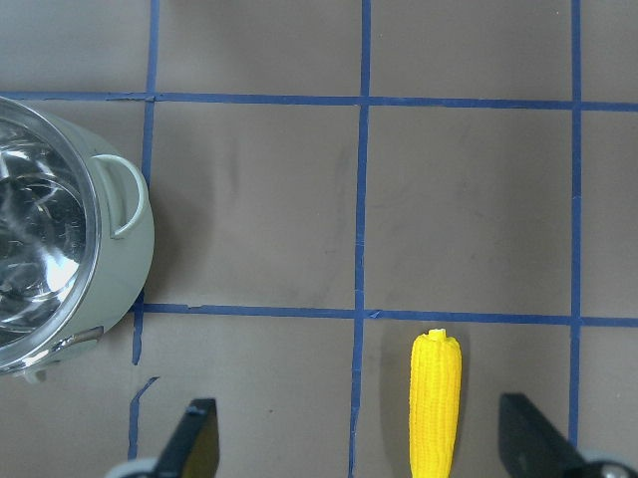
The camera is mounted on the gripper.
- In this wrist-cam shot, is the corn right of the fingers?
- yes
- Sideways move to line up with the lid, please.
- left 11.6 inches
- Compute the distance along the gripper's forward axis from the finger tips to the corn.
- 11.4 inches
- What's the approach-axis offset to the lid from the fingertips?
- 12.4 inches
